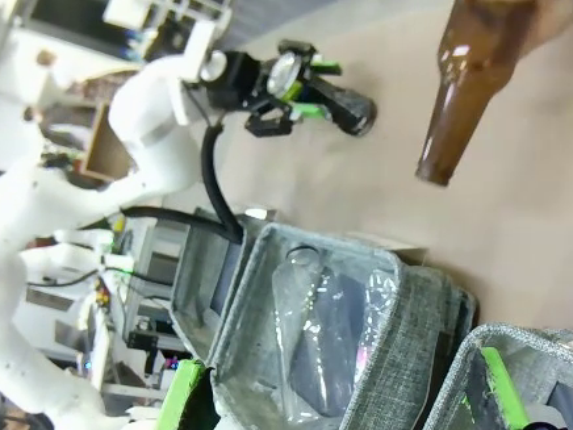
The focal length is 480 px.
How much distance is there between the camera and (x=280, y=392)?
1.894 feet

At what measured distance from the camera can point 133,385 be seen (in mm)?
2325

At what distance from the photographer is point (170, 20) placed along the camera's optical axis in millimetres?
4727

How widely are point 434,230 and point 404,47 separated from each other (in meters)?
0.263

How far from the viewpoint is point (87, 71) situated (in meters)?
4.836

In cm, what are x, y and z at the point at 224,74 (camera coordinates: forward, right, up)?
(61.3, -8.4, 18.6)

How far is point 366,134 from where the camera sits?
60.7 centimetres

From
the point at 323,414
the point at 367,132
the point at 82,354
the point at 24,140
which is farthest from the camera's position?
the point at 24,140

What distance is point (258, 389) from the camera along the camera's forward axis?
58.6 cm

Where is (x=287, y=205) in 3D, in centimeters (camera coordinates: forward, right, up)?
(74.8, 0.1, 1.4)

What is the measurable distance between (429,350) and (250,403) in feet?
0.880

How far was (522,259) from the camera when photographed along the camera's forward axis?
1.181 feet

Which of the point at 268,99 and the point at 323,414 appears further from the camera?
the point at 268,99

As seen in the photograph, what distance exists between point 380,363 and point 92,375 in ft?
6.958

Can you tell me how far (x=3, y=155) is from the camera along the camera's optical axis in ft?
14.620

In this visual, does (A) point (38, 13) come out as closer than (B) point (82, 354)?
No

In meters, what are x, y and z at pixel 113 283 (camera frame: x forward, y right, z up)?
(2.243, -0.857, -0.324)

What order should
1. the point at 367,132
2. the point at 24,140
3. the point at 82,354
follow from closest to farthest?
the point at 367,132 < the point at 82,354 < the point at 24,140

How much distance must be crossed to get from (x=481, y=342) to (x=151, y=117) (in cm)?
51.1

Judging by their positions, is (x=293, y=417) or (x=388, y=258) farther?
(x=293, y=417)

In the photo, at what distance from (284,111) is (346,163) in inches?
4.23

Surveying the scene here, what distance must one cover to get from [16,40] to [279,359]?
5.351 meters

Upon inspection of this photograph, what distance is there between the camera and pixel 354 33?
2.307 ft
